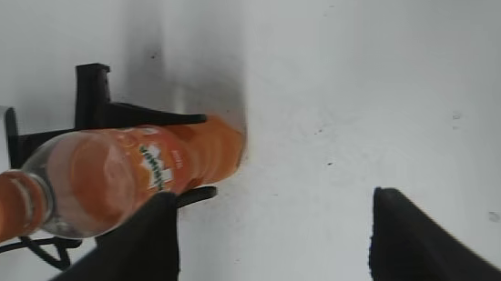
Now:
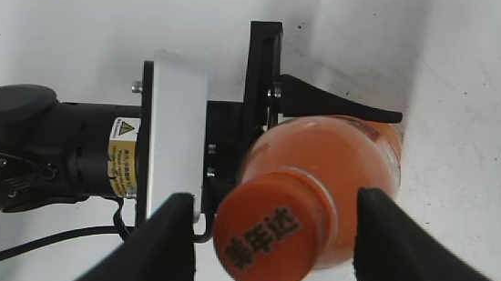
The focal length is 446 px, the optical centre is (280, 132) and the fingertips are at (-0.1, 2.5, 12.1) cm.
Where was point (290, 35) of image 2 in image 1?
[146, 65]
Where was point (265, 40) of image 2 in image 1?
[90, 79]
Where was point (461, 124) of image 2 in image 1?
[285, 111]
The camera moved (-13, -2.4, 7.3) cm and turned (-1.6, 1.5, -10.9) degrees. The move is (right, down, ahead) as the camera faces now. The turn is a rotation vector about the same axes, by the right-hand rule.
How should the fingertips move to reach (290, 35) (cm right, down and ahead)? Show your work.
Same point in image 1: (146, 65)
Lens distortion: small
Corrected for the turn = (146, 65) rotated by (1.6, -1.5, 10.9) degrees = (149, 26)
Parallax in x = 149 - 290 = -141 px
Pixels from centre = 149 - 280 = -131 px
Depth = (focal length * move right - pixels from centre * move ahead) / parallax = (446 * (-13) - (-131) * 7.3) / (-141) = (-5798 - (-956.3)) / (-141) = -4841.7 / (-141) = 34.3 cm
Right of the camera = (x - centre x) * depth / focal length = (290 - 280) * 34.3 / 446 = 0.8 cm
Down from the camera = (y - centre y) * depth / focal length = (35 - 132) * 34.3 / 446 = -7.5 cm
From the fingertips = (right, down, depth) - fingertips = (0.8, -7.5, 34.3) - (-0.1, 2.5, 12.1) = (0.9, -10.0, 22.2) cm
Would closing now pinch that exact spot? no
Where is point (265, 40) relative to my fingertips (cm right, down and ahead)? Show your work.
Same point in image 1: (90, 79)
Lens distortion: small
Corrected for the turn = (90, 79) rotated by (1.6, -1.5, 10.9) degrees = (90, 29)
Parallax in x = 90 - 265 = -175 px
Pixels from centre = 90 - 280 = -190 px
Depth = (focal length * move right - pixels from centre * move ahead) / parallax = (446 * (-13) - (-190) * 7.3) / (-175) = (-5798 - (-1387)) / (-175) = -4411 / (-175) = 25.2 cm
Right of the camera = (x - centre x) * depth / focal length = (265 - 280) * 25.2 / 446 = -0.8 cm
Down from the camera = (y - centre y) * depth / focal length = (40 - 132) * 25.2 / 446 = -5.2 cm
From the fingertips = (right, down, depth) - fingertips = (-0.8, -5.2, 25.2) - (-0.1, 2.5, 12.1) = (-0.7, -7.7, 13.1) cm
Would closing now pinch that exact spot? no
